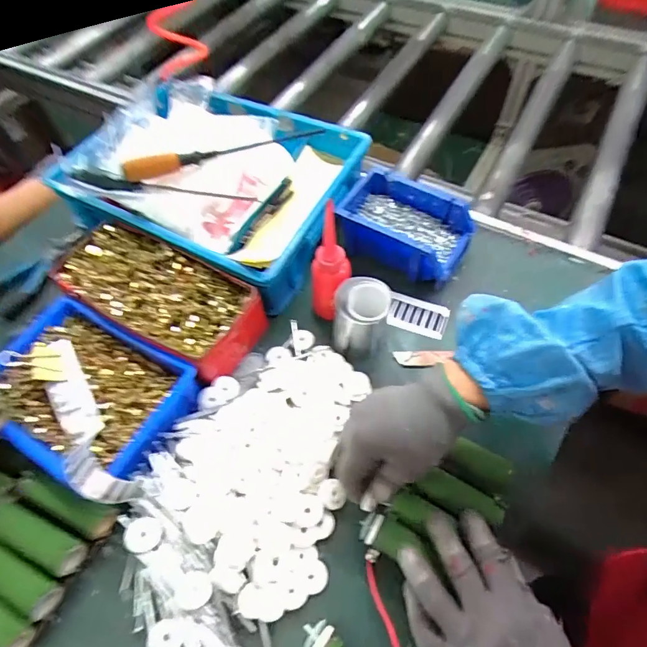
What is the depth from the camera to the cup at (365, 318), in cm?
47.4
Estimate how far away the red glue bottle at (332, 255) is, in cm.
46.4
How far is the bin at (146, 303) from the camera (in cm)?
50.4
